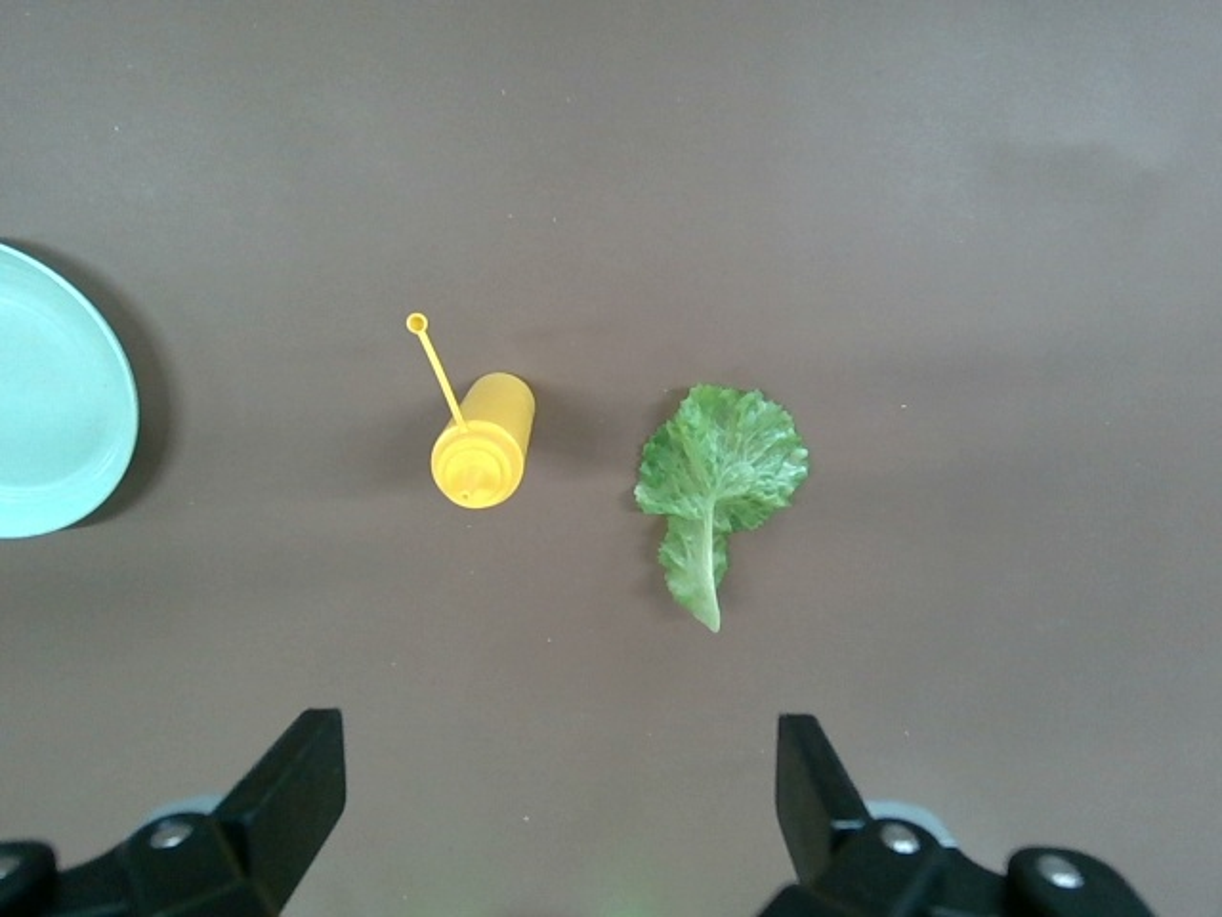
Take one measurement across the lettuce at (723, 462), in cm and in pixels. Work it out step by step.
Real size ~ 13.9 cm
Edges: (664, 567), (762, 396)
Size in pixels = sqrt((762 - 664)**2 + (567 - 396)**2) = 197 px
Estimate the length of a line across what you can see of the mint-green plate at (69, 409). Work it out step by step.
Real size ~ 15.9 cm
Edges: (69, 285), (69, 524)
Size in pixels = 524 - 285 = 239 px
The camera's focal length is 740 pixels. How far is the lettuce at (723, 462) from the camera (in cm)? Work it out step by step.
Depth = focal length * real size / size in pixels = 740 * 13.9 / 197 = 52.2 cm
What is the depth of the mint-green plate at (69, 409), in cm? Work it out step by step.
Depth = focal length * real size / size in pixels = 740 * 15.9 / 239 = 49.2 cm
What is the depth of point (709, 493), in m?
0.515
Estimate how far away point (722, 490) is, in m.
0.515
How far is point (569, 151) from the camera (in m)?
0.468
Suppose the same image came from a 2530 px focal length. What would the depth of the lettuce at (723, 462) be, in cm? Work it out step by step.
Depth = focal length * real size / size in pixels = 2530 * 13.9 / 197 = 178.5 cm
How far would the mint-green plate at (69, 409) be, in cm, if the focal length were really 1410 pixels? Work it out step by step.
Depth = focal length * real size / size in pixels = 1410 * 15.9 / 239 = 93.8 cm
